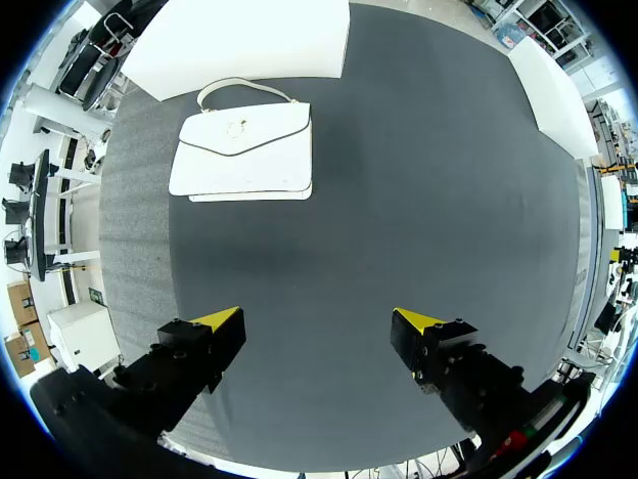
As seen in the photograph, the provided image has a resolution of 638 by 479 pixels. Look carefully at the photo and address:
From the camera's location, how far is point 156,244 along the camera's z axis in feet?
1.042

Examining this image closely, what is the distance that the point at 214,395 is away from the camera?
1.090 ft

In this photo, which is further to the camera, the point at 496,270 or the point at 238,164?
the point at 496,270

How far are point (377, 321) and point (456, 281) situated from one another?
15.9 centimetres

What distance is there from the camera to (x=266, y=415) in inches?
13.13

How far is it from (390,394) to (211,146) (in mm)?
524

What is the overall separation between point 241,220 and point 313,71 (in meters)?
0.274

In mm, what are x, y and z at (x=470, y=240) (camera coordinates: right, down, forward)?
(272, 1, 319)

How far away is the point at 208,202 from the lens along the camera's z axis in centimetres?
31.5

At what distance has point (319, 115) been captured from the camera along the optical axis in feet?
1.014

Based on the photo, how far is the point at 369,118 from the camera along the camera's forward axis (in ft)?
1.016

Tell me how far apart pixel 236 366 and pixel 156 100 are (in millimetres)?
575

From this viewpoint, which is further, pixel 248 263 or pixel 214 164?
pixel 248 263

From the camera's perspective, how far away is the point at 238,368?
0.328 metres

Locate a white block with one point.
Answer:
[246,36]

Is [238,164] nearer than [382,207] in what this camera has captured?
Yes

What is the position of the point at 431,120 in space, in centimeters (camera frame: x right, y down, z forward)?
(20.5, -21.5, 31.0)

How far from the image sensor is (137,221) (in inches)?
12.41
